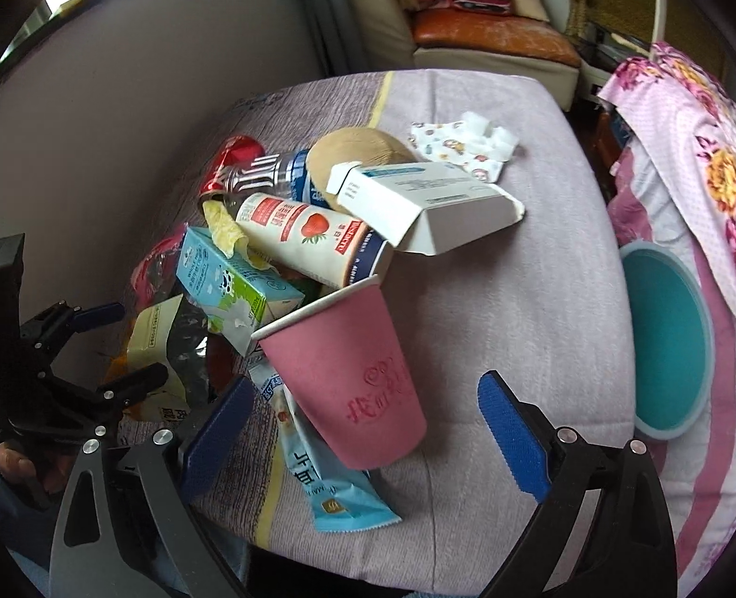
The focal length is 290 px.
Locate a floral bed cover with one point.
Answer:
(701, 148)

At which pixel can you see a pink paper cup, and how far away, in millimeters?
(346,370), 117 millimeters

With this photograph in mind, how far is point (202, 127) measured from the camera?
42.7cm

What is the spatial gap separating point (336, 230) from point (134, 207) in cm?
44.3

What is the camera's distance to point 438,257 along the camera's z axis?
8.45 inches

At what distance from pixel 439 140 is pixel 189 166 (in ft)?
1.24

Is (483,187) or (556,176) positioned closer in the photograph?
(483,187)

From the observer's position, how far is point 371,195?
0.16 m

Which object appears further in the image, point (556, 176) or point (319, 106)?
point (319, 106)

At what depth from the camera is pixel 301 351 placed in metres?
0.12

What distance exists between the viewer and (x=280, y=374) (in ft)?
0.43

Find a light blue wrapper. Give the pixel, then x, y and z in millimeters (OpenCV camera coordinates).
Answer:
[322, 473], at (-24, 92, 132)

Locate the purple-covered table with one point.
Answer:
(535, 294)

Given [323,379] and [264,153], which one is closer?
[323,379]

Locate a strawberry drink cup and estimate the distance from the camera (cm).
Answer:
[313,238], 17.2 cm

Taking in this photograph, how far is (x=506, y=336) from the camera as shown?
18.0 cm

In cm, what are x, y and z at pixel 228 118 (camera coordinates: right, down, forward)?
(-25.4, -33.0, 41.1)

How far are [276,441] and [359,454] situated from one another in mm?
87

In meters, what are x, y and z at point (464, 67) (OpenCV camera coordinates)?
(0.349, -0.824, 0.753)

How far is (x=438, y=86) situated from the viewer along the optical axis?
319mm

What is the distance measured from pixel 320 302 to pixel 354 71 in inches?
44.07

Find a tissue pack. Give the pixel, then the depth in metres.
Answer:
(464, 138), 0.251 metres

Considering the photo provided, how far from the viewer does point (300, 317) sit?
0.11m
